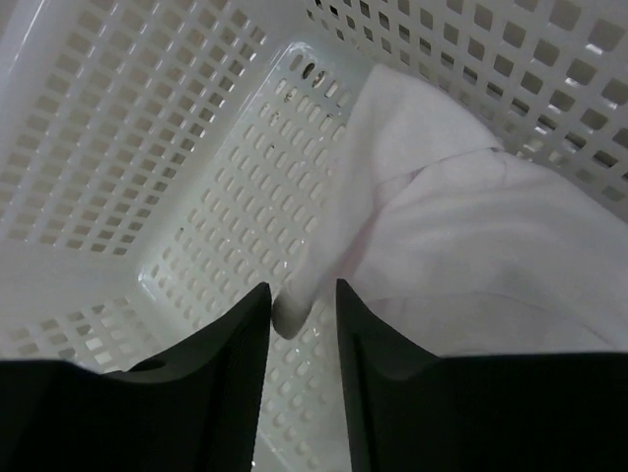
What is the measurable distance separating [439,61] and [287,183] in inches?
3.91

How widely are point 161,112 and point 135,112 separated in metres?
0.013

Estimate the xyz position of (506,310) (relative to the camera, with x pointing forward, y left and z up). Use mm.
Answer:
(152, -76, -29)

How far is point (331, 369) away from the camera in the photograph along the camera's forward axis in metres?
0.203

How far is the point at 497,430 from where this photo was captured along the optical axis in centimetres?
3.0

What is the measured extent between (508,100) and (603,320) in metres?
0.090

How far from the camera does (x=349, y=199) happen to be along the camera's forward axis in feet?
0.536

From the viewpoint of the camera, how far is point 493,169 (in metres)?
0.149

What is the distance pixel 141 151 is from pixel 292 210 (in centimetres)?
8.7

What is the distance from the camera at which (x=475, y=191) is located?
15.2cm

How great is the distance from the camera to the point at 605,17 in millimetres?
93

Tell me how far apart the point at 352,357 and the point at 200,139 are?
0.593ft

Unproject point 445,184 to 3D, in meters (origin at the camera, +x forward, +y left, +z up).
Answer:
(0.156, -0.053, 0.021)

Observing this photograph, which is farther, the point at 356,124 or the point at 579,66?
the point at 356,124

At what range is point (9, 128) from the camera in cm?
16.4

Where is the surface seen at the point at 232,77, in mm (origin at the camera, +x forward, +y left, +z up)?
(213, 45, 87)

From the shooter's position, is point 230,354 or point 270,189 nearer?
point 230,354

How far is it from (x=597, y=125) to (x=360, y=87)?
110mm

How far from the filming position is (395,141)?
0.527ft

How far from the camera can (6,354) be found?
0.176 meters

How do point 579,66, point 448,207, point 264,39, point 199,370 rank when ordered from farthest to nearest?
point 264,39
point 448,207
point 579,66
point 199,370

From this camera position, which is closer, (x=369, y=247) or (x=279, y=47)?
(x=369, y=247)

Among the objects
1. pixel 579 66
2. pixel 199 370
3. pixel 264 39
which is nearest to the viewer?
pixel 199 370
